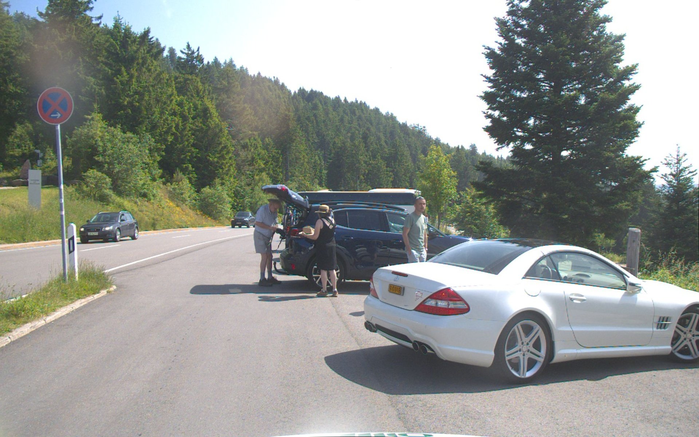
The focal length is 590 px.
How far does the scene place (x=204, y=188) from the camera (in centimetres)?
7985

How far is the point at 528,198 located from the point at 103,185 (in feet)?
111

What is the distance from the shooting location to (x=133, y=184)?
174ft

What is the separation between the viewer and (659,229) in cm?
2791

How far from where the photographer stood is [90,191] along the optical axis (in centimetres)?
4518

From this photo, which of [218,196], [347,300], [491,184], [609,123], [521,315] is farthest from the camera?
[218,196]

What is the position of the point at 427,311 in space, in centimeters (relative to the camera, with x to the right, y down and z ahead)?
(67, 86, 547)

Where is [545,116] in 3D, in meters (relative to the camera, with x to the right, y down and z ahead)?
(6.49, -3.20, 20.08)

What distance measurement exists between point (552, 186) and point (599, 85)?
5137 millimetres

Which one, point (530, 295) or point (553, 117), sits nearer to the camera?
point (530, 295)

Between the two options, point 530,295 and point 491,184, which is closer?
point 530,295

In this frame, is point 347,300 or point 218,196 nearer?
point 347,300

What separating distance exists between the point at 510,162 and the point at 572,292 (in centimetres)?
1466

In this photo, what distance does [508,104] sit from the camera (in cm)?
2140

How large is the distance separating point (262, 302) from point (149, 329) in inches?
101

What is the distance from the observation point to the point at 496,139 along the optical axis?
22.6 meters

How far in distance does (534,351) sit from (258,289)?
672 centimetres

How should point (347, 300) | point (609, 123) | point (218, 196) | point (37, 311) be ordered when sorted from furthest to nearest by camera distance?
point (218, 196) > point (609, 123) > point (347, 300) > point (37, 311)

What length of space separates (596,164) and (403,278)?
572 inches

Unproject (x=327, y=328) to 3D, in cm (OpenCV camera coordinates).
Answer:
(-37, 142, 775)

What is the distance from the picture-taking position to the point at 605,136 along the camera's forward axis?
18.1 metres

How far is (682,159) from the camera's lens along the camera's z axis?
2850cm

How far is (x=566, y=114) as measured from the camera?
18609 mm
